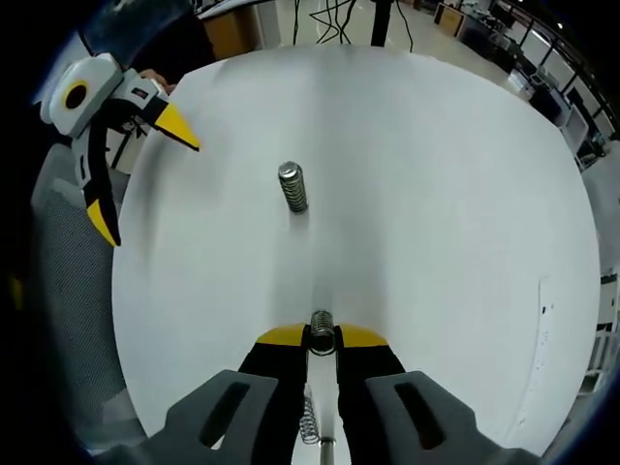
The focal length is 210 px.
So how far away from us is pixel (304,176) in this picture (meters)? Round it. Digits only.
0.18

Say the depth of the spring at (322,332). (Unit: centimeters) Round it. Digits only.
11

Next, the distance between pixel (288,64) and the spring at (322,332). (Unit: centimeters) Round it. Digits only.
35

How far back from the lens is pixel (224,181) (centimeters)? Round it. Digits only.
18

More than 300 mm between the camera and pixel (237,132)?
nope

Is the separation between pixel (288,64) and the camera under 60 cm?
yep

